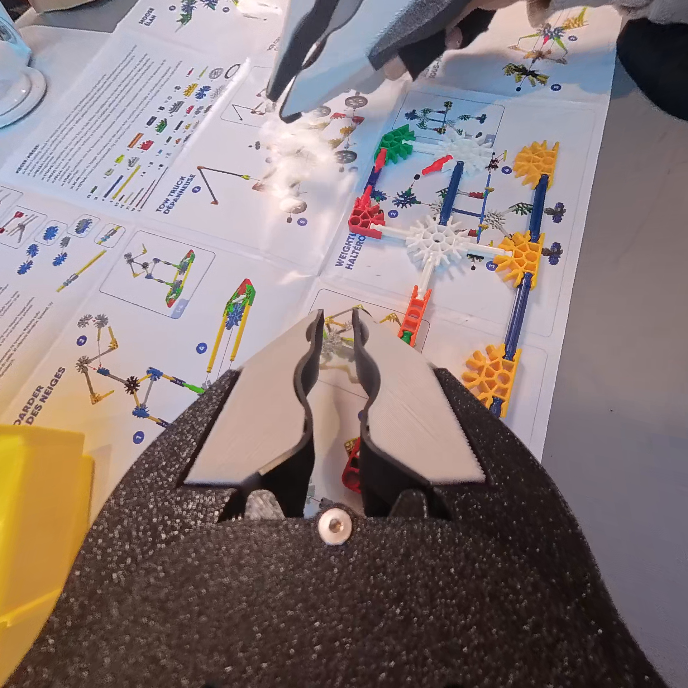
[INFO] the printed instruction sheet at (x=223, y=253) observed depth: 196 mm
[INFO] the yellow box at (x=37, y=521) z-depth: 112 mm
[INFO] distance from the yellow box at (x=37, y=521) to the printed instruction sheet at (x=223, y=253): 160 mm
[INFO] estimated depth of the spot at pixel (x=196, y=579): 45 mm
